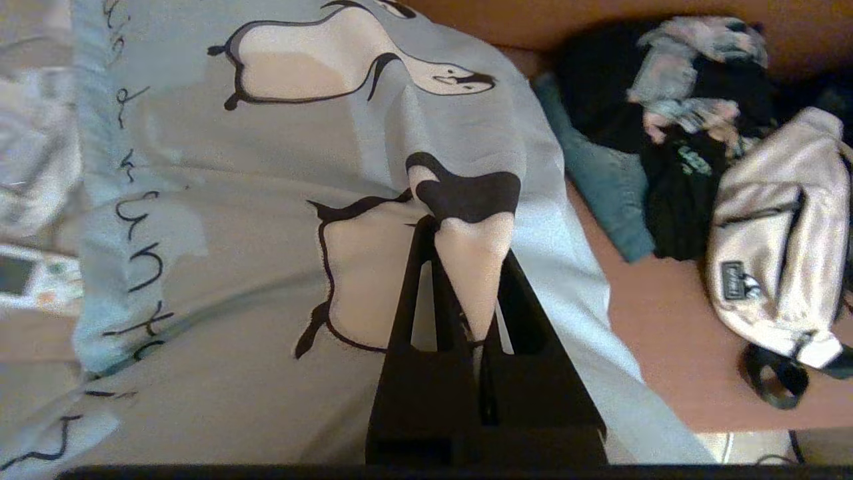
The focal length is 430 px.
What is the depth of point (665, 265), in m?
0.564
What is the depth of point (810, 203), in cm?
46.6
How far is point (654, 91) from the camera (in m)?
0.488
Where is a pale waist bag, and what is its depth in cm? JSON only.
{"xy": [777, 245], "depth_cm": 48.7}
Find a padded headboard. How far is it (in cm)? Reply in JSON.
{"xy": [522, 24], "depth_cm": 50.0}
